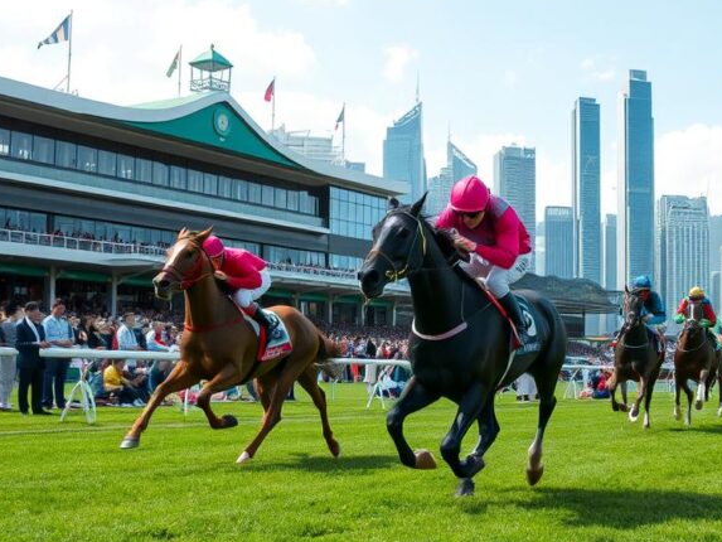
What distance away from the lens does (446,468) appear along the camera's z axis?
807 centimetres

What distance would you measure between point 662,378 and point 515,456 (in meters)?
26.3

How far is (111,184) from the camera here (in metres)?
55.2

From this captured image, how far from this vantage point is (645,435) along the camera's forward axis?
11.9m

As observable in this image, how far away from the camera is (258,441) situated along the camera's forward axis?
877cm

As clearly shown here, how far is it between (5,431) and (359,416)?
20.4 feet

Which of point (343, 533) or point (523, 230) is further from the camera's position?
point (523, 230)

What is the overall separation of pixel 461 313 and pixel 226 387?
344cm

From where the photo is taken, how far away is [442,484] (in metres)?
6.94

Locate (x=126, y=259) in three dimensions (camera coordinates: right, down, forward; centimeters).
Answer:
(-1186, -60, 5009)

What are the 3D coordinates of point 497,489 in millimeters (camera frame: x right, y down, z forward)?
(971, 1560, 6815)

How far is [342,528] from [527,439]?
6.33 meters

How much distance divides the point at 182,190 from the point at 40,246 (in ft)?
45.4

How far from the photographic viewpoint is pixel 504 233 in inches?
280

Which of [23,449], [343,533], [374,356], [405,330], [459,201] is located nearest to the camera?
[343,533]

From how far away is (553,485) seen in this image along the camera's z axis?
703 cm

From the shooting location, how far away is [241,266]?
9753 millimetres

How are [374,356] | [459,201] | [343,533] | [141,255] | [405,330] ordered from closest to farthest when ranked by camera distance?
1. [343,533]
2. [459,201]
3. [374,356]
4. [141,255]
5. [405,330]

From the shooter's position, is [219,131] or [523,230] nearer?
[523,230]

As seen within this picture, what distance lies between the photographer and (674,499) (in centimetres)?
628

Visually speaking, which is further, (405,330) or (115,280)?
(405,330)

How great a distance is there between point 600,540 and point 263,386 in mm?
6294

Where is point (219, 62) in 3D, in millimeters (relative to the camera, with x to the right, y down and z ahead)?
(-10224, -15204, 71399)
